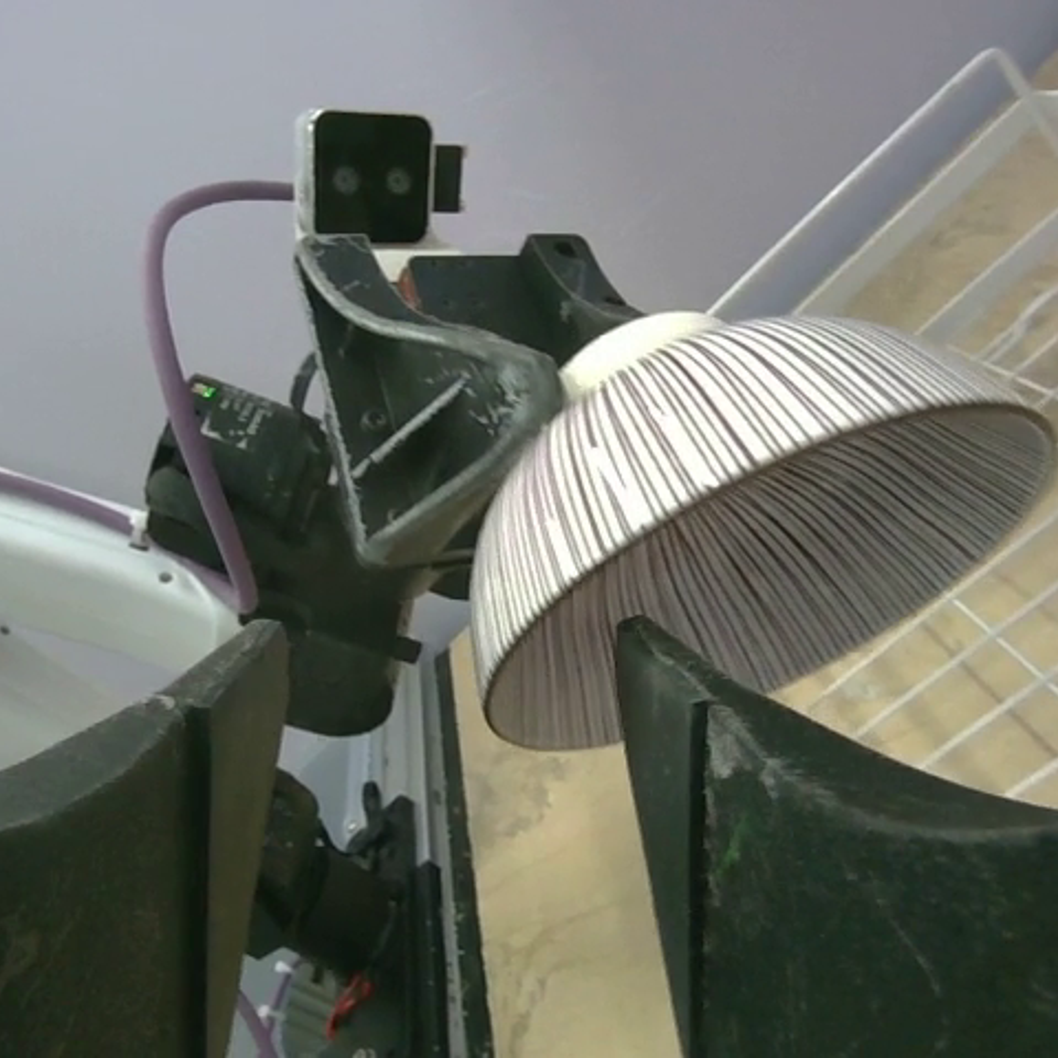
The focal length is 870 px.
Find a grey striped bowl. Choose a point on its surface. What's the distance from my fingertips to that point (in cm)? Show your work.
Where the fingertips would meet: at (448, 632), depth ~ 15.0 cm
Grey striped bowl: at (732, 439), depth ~ 11.6 cm
Ahead = object depth - fingertip depth = 11.6 - 15.0 = -3.4 cm
Right of the fingertips ~ 3.8 cm
Down from the fingertips ~ -2.9 cm
Distance = sqrt(ahead**2 + right**2 + down**2) = sqrt((-3.4)**2 + 3.8**2 + (-2.9)**2) = 5.9 cm
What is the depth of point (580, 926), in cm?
43.2
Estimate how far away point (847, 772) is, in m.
0.080
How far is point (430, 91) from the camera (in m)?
0.592
